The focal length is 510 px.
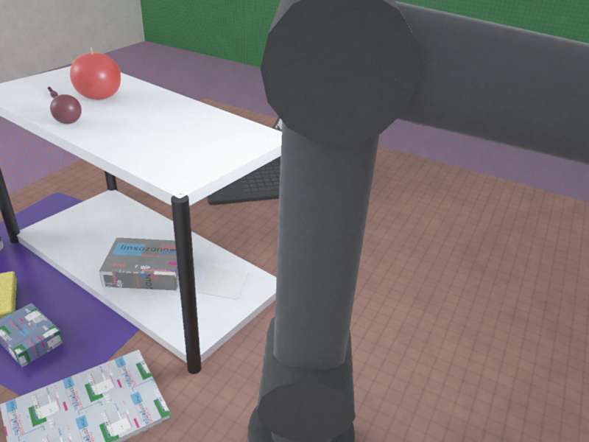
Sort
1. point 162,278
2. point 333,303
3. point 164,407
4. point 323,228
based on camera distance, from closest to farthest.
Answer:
point 323,228, point 333,303, point 164,407, point 162,278

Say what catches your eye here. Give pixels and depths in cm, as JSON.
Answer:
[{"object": "box", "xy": [140, 264], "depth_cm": 88.4}, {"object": "ball", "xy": [65, 109], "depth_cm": 72.4}]

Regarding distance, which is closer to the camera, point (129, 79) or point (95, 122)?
point (95, 122)

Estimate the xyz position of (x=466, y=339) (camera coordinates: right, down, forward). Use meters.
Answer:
(0.288, 0.200, 0.853)

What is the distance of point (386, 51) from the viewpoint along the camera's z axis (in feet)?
1.086

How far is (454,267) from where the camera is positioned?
101.2 cm

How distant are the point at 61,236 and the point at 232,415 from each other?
527mm

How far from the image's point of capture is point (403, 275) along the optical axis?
98.3cm

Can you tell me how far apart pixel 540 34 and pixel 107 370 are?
691 mm

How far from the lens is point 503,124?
1.170 feet

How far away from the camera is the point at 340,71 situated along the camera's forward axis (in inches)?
13.38

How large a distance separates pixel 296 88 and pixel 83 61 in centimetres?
57.0

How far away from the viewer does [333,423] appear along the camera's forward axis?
0.558 metres

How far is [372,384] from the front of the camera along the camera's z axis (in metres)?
0.769

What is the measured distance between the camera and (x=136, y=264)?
34.76 inches

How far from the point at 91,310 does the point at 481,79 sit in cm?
74.2

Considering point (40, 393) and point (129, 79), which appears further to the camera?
point (129, 79)

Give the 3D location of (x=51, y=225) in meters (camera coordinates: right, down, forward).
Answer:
(-0.489, 0.010, 1.024)
